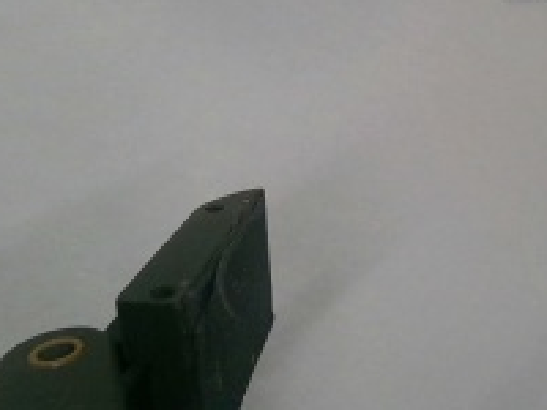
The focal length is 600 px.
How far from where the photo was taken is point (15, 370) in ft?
0.233

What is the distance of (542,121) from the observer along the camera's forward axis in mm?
211

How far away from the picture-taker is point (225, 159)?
0.552 feet

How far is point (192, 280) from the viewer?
0.245ft

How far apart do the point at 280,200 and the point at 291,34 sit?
0.199ft

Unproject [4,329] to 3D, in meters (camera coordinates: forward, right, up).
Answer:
(0.136, -0.055, -0.026)

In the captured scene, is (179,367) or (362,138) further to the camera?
(362,138)

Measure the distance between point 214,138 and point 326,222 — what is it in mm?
39

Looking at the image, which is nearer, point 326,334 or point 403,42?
point 326,334

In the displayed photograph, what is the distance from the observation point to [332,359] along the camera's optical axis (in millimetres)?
150

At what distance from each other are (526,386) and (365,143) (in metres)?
0.088

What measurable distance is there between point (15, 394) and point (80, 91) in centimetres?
11.3

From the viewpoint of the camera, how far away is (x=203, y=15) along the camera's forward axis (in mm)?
189

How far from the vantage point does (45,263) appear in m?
0.144

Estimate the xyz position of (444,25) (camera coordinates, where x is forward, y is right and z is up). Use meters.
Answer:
(0.219, 0.064, 0.068)

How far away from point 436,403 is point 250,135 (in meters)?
0.090

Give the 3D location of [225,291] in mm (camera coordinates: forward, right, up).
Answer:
(83, -6, -12)

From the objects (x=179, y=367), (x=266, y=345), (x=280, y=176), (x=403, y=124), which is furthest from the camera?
(x=403, y=124)

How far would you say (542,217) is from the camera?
0.624 ft

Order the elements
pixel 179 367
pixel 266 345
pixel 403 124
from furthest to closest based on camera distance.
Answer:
1. pixel 403 124
2. pixel 266 345
3. pixel 179 367

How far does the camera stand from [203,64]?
181mm

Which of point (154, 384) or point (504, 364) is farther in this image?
point (504, 364)

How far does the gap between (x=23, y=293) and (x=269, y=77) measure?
90 millimetres
